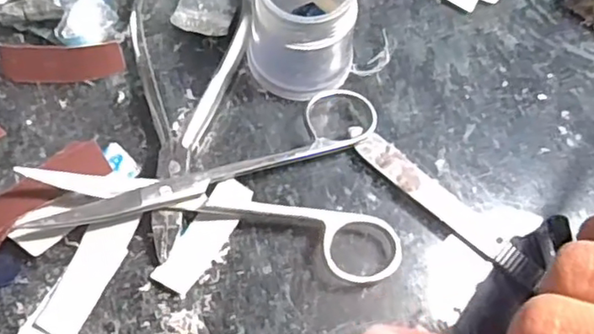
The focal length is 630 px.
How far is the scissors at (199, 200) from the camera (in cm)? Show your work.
Opposite edges: (17, 171), (375, 108)
Actual size across the view ≈ 13.4 cm
Size in pixels = √((375 − 17)² + (171 − 108)²) = 364 px
Depth = focal length × actual size / size in pixels = 630 × 13.4 / 364 = 23.2 cm
